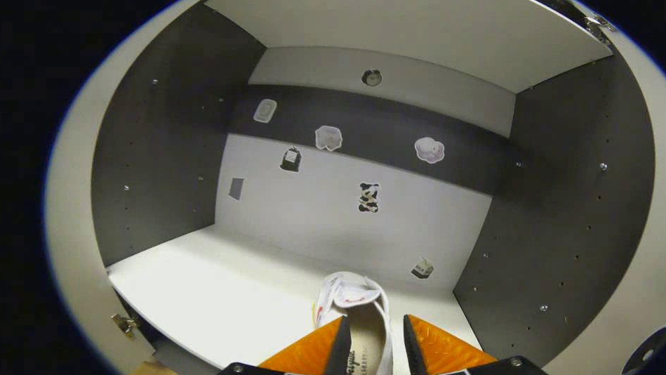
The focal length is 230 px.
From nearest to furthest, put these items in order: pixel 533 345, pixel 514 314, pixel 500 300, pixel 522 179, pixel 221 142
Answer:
pixel 533 345, pixel 514 314, pixel 500 300, pixel 522 179, pixel 221 142

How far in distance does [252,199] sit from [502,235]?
0.425 m

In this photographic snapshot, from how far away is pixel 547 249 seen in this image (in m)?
0.140

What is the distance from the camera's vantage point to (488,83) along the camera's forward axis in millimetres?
294

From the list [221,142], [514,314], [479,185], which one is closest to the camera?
[514,314]

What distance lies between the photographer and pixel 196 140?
1.081 feet

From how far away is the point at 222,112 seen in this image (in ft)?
1.198

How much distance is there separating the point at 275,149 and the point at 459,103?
1.078 feet

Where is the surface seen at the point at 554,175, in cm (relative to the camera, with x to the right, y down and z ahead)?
(24.2, -2.6, 15.9)

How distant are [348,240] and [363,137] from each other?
197mm

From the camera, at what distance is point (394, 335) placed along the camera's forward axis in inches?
8.17

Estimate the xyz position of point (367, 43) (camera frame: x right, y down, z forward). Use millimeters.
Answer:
(46, -302, 332)

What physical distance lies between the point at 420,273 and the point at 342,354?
0.304m

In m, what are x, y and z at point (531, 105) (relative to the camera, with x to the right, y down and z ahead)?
(0.297, -0.164, 0.228)

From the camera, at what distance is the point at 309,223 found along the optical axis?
38.6 cm

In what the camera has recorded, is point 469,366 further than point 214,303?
No

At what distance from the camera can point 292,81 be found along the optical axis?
0.374m

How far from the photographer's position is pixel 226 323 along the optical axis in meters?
0.181

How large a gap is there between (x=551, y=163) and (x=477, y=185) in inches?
5.98

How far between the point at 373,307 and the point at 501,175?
31.7 cm

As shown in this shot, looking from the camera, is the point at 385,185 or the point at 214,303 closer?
the point at 214,303

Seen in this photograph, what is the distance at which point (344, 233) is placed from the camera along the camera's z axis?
0.374 metres
